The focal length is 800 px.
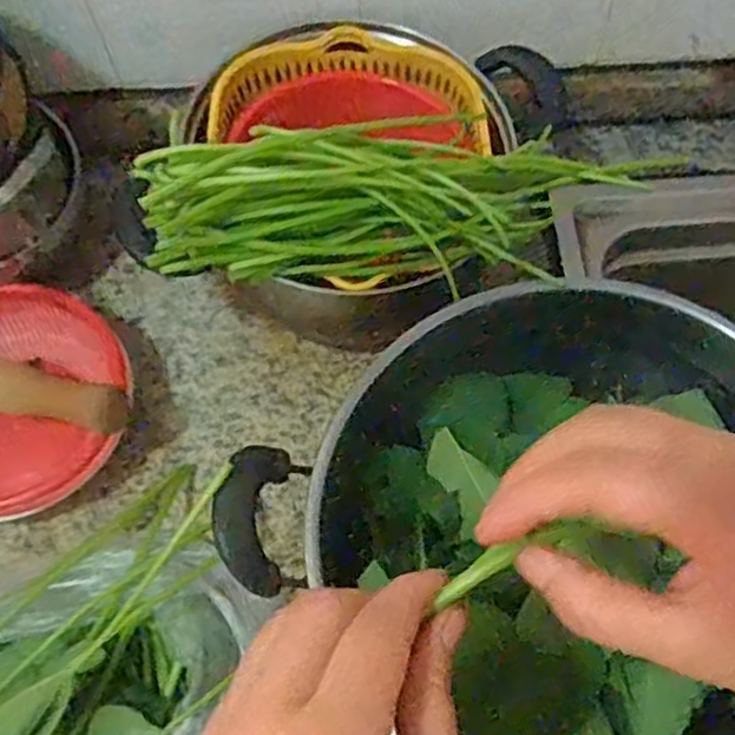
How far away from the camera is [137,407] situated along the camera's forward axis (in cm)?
63.4

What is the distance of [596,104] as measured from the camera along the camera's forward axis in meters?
0.740

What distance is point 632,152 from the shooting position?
76.1cm

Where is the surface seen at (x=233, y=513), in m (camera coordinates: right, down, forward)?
(-0.074, 0.085, 0.450)

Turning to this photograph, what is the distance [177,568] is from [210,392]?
16.0cm

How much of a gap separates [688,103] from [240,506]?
56.9cm

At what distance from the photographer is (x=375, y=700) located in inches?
8.04

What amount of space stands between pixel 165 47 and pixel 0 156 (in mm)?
168

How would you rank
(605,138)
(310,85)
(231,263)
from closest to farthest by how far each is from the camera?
(231,263) → (310,85) → (605,138)

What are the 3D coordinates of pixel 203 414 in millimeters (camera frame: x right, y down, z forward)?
(-125, 41, 632)

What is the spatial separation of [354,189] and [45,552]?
33.7 cm

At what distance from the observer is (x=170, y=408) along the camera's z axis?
635 mm

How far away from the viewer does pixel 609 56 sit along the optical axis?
2.352ft

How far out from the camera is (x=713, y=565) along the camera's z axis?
8.16 inches

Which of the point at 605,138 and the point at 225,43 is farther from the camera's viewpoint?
the point at 605,138

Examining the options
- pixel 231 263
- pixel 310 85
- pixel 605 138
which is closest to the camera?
pixel 231 263

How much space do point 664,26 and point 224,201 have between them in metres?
0.430

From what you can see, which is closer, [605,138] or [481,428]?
[481,428]

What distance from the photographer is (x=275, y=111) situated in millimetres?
659

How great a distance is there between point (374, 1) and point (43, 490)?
442 millimetres

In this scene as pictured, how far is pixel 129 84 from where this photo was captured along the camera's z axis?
0.721 m

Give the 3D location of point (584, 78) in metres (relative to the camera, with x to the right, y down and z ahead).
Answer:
(0.194, -0.249, 0.727)
